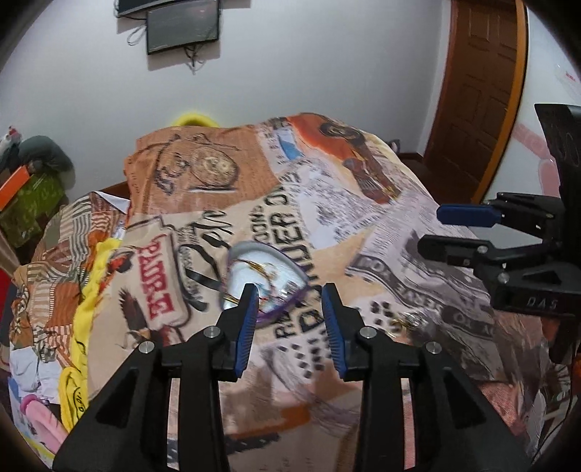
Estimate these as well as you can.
1. which one is more distant the spot at [365, 113] or the spot at [351, 255]
spot at [365, 113]
2. Distance of the spot at [276, 357] from the lens in cm?
20.3
3. In three-dimensional space, how far apart are the spot at [351, 255] and the spot at [276, 357] in cm?
15.7
